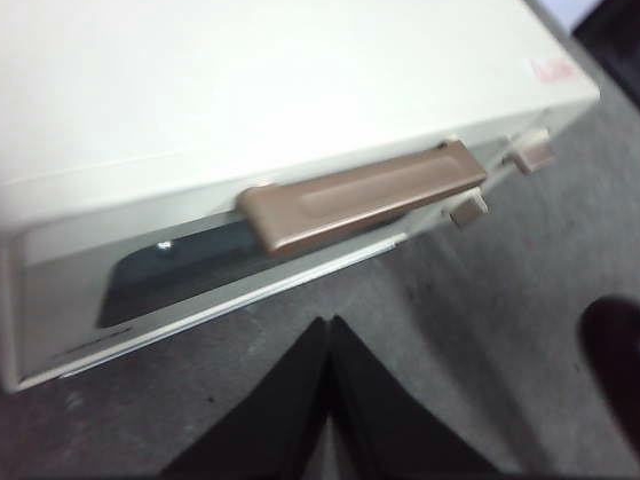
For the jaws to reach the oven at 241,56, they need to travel 3.9cm to the left, 5.3cm up and 12.4cm forward.
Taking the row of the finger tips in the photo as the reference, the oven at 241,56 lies above it.
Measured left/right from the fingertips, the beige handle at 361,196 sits 1.3cm to the right.
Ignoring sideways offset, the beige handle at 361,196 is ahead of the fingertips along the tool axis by 10.7cm.
